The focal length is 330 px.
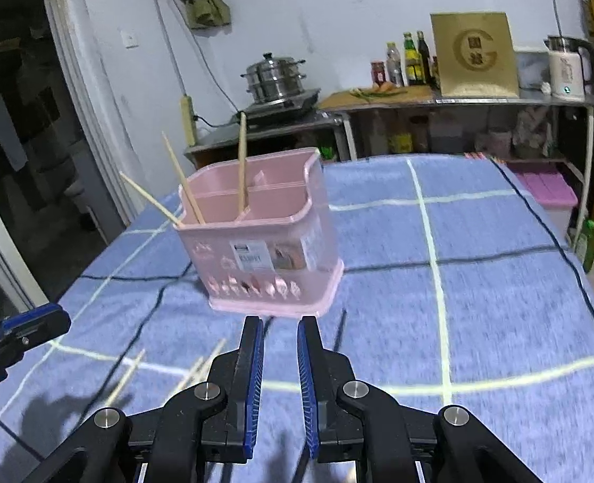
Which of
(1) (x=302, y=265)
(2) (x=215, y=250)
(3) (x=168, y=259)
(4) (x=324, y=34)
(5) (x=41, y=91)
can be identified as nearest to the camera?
(1) (x=302, y=265)

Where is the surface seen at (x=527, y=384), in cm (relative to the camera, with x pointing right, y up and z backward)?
(17.9, -10.8, -18.6)

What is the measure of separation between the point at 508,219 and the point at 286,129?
99.3 centimetres

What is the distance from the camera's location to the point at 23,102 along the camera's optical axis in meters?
2.017

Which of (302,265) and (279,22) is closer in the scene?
(302,265)

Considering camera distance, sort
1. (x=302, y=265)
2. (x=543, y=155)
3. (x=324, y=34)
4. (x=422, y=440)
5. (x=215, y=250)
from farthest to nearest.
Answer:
1. (x=324, y=34)
2. (x=543, y=155)
3. (x=215, y=250)
4. (x=302, y=265)
5. (x=422, y=440)

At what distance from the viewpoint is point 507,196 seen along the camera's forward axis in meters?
0.410

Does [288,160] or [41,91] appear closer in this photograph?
[288,160]

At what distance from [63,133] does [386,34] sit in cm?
285.3

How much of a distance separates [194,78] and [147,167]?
0.556 m

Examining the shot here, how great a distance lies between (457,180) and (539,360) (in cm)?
35.3

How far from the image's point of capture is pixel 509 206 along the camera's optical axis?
38.6 centimetres

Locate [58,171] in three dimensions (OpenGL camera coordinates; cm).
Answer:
(-241.2, 72.5, -262.6)

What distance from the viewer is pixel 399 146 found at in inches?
56.69

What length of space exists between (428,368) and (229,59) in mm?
1815

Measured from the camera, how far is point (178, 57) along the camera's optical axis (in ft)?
4.355

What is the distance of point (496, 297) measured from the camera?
0.881 ft

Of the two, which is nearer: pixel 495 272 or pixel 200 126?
pixel 495 272

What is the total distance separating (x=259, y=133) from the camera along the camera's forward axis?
1.266m

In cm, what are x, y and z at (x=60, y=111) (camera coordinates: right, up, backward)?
(-216.0, 121.4, -226.2)

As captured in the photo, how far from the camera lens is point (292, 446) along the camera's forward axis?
0.676 feet

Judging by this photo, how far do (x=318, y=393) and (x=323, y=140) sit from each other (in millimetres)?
1284

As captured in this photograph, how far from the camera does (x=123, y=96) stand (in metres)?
1.084
